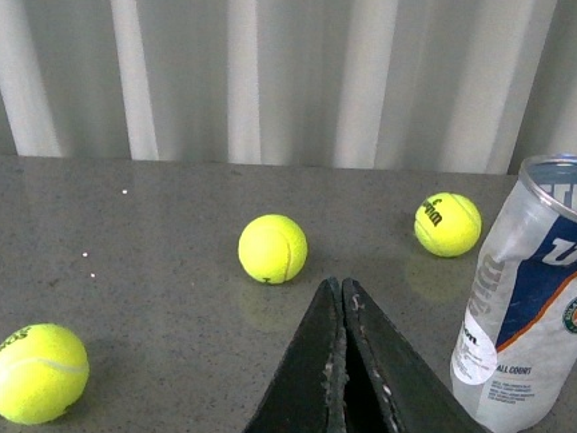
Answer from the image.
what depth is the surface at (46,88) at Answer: It's about 0.686 metres away.
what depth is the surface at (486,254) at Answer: It's about 0.339 metres away.
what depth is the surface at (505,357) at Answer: It's about 0.364 metres away.
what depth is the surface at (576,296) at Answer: It's about 0.331 metres away.
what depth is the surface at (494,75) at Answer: It's about 0.662 metres away.
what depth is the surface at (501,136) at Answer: It's about 0.709 metres away.
